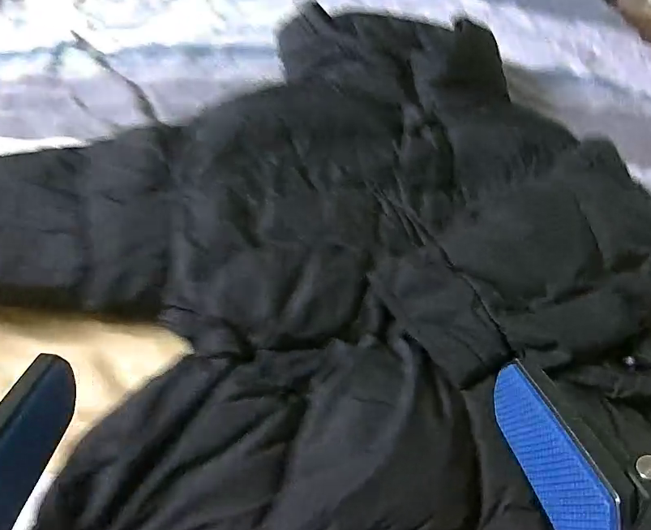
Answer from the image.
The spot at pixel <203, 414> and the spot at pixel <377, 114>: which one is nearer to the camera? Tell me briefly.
The spot at pixel <203, 414>, it seems.
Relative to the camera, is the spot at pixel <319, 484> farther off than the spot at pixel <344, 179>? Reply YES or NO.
NO.
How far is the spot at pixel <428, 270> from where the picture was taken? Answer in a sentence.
I'd say 14.9 inches.
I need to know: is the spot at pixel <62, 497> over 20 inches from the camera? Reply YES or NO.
NO.
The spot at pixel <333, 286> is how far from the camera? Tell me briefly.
Looks like 14.7 inches.
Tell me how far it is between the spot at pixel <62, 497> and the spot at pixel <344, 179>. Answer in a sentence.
The distance is about 14.9 inches.
